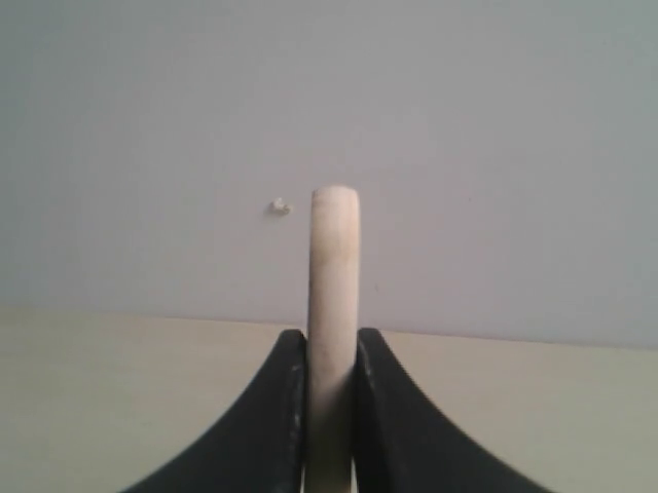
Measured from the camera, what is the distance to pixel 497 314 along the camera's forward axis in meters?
0.425

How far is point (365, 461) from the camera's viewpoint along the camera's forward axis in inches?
3.55

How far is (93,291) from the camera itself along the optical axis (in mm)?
642

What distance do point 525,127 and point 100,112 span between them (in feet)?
1.394

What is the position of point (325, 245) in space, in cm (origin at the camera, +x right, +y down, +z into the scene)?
(0.0, 0.4, 9.5)

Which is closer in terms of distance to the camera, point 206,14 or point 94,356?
point 206,14

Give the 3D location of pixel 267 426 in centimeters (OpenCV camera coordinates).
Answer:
(-0.9, 3.0, 7.7)

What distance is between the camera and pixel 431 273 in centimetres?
43.9

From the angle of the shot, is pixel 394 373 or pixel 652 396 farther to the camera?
pixel 652 396

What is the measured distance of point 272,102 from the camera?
452 mm

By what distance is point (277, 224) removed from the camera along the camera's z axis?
0.493m

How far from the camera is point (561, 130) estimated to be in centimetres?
36.1

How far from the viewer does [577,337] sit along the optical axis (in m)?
0.403

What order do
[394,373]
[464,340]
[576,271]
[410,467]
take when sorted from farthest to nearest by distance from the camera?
[464,340] → [576,271] → [394,373] → [410,467]

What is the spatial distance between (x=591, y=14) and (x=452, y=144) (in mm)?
122

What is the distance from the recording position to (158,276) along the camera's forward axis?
0.585m

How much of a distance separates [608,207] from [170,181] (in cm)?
40.3

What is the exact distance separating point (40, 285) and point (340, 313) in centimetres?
70.7

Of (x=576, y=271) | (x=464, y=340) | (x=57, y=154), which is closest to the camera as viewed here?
(x=576, y=271)

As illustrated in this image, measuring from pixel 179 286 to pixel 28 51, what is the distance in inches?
11.93

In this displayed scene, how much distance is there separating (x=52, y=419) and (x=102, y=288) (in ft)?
0.740

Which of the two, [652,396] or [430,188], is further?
[430,188]

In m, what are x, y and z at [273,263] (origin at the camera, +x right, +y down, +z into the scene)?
(-0.054, 0.037, 0.509)
